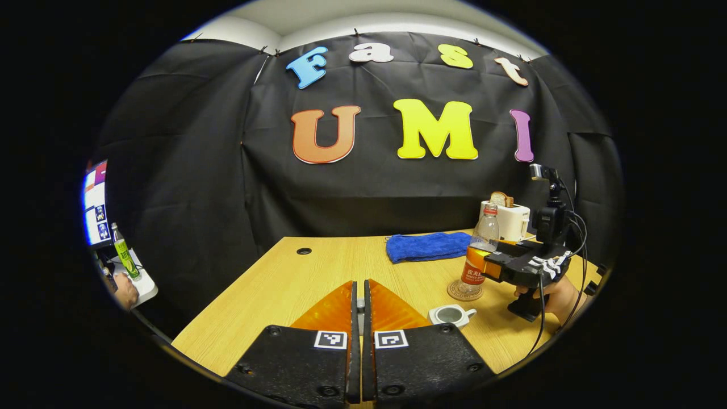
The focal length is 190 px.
**how far is it the surface at [271, 242] to the surface at [356, 306]
[A] 0.495 m [B] 0.805 m**
B

**what is distance of the surface at [402, 272] to the camera
[A] 0.093 m [B] 0.440 m [C] 0.157 m [D] 0.262 m**
B

**What's the depth to the surface at [271, 242]?
[A] 0.488 m [B] 0.777 m [C] 1.236 m**
B

**How far back from the lens is the surface at [283, 217]?
[A] 1.296 m [B] 0.444 m [C] 0.759 m**
C

**farther from camera: the surface at [274, 199] than the surface at [356, 306]?
[A] Yes [B] No**
A

**Relative to the camera, is the surface at [513, 174] farther off than the surface at [430, 279]?
[A] Yes [B] No**
A

